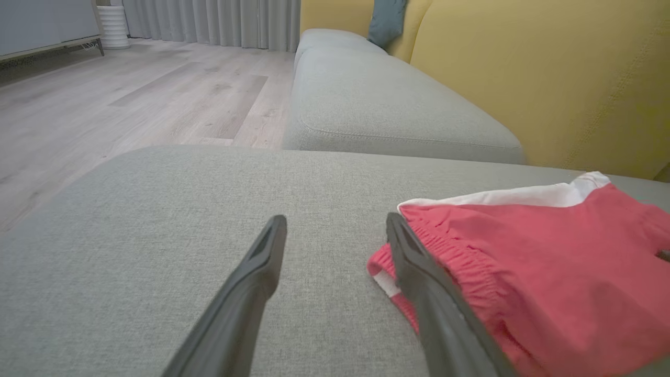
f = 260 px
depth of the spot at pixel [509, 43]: 0.71 m
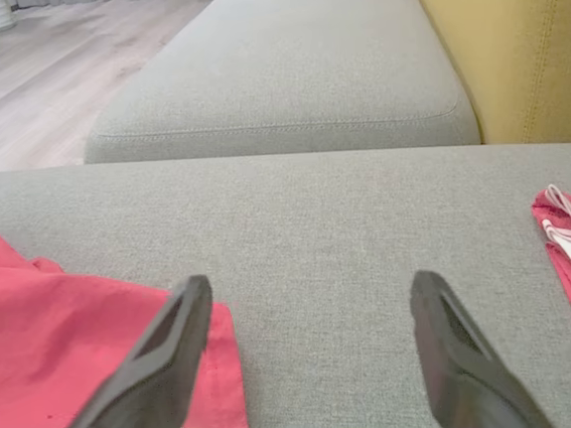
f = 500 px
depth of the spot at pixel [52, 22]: 3.33 m
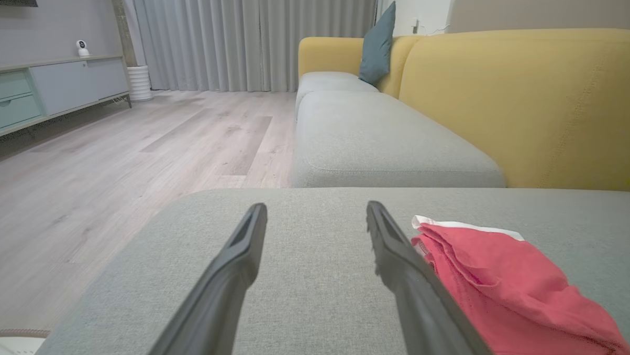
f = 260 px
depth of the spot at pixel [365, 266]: 0.29 m
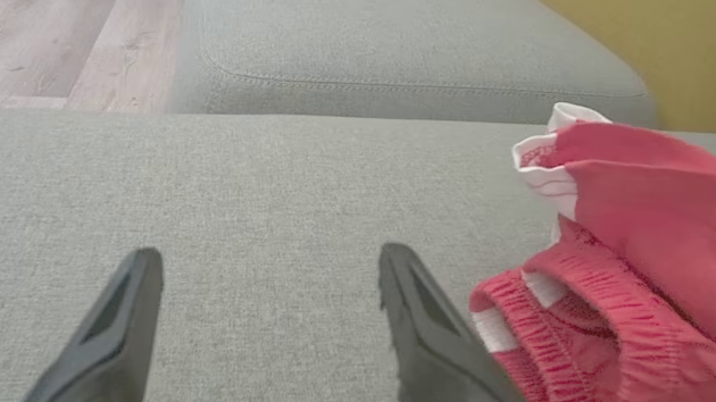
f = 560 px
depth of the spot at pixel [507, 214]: 0.33 m
